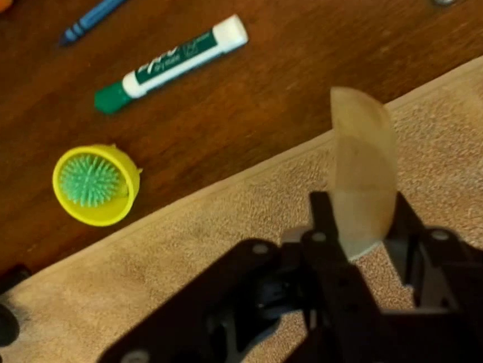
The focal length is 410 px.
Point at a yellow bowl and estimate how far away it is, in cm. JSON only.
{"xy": [101, 215], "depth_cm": 31.0}
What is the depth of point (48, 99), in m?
0.316
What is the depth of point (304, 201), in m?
0.321
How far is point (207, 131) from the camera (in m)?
0.312
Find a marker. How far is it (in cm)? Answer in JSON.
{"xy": [226, 37], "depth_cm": 27.1}
